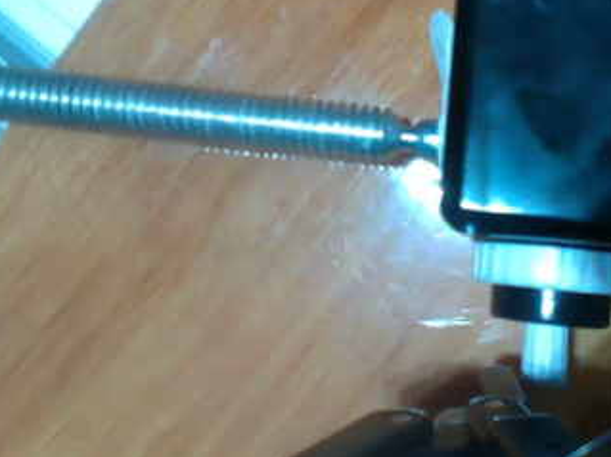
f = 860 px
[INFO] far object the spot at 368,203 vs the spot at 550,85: the spot at 368,203
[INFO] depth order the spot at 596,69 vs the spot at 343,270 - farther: the spot at 343,270
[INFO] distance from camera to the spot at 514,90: 15 centimetres
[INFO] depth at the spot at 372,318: 24 centimetres
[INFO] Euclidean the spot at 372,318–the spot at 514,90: 11 centimetres
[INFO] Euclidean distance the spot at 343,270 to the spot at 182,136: 6 centimetres
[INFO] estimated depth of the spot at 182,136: 23 centimetres
